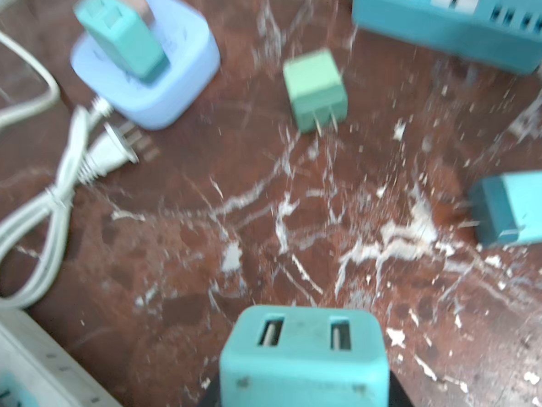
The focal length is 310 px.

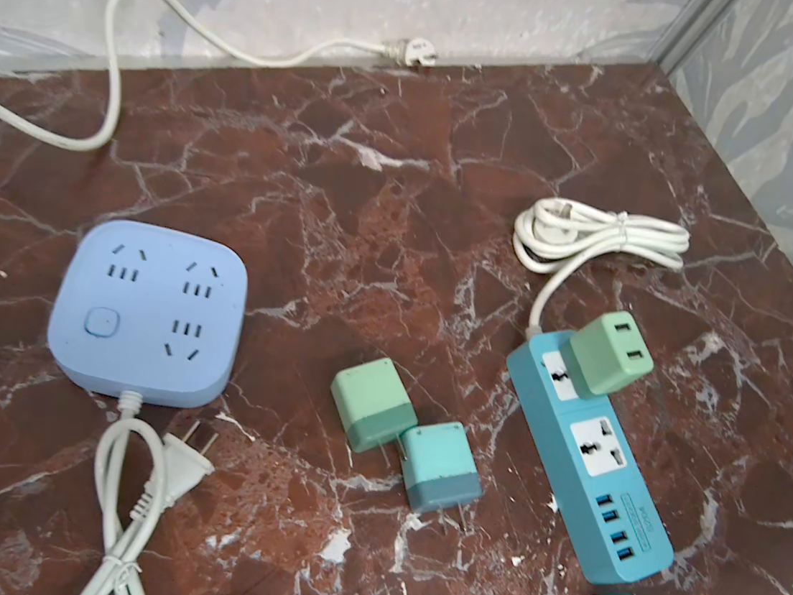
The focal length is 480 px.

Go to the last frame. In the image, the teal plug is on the right.
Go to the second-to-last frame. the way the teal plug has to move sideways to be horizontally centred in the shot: right.
